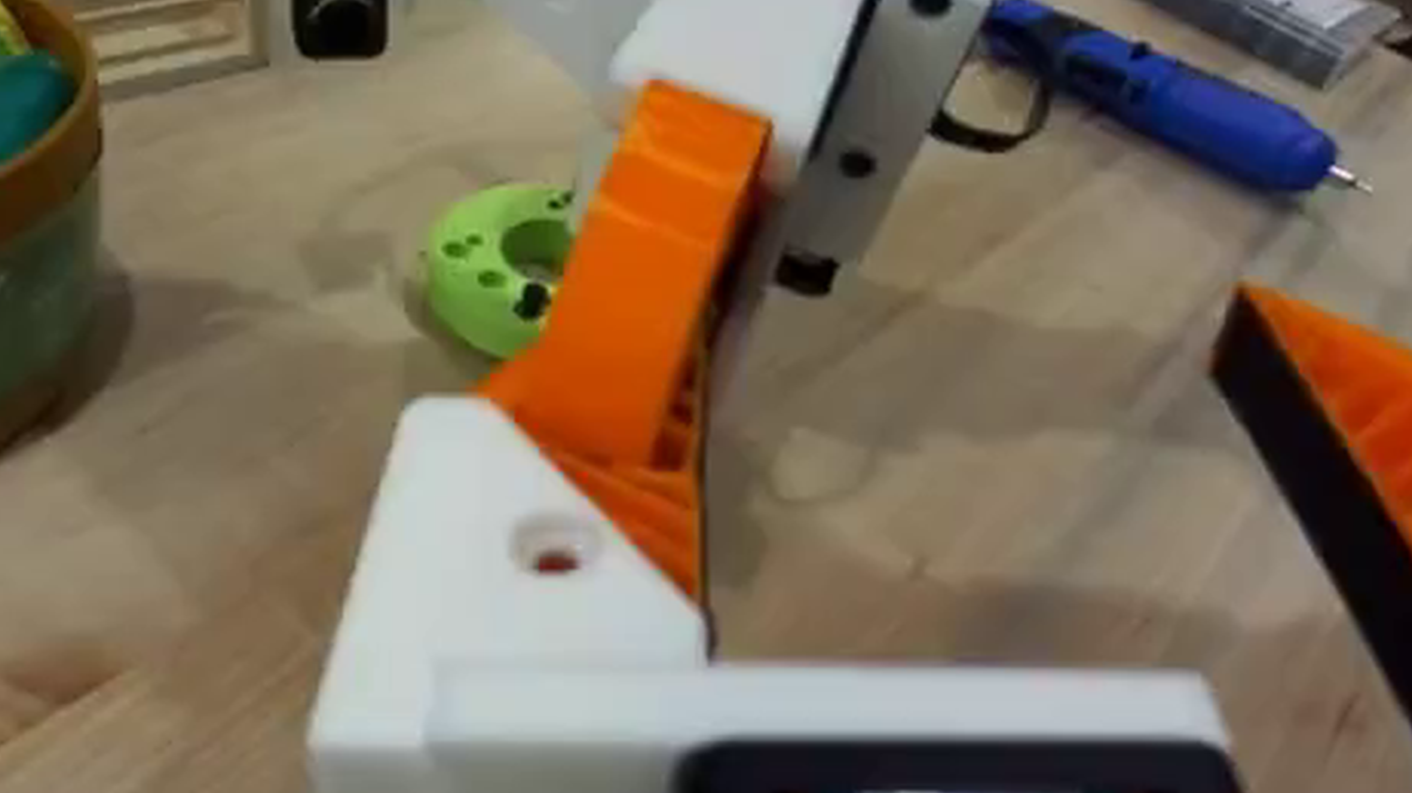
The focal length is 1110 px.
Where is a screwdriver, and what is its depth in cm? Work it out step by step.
Location: (1205, 114)
Endpoints: (1163, 141), (1193, 71)
Span in the image = sqrt((1193 - 1163)^2 + (141 - 71)^2) = 76 px
Actual span ≈ 4.1 cm
Depth = focal length * actual span / span in the image = 1110 * 4.1 / 76 = 59.9 cm
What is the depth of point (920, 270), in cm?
48.7
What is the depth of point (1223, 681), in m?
0.35
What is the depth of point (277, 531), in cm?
31.8
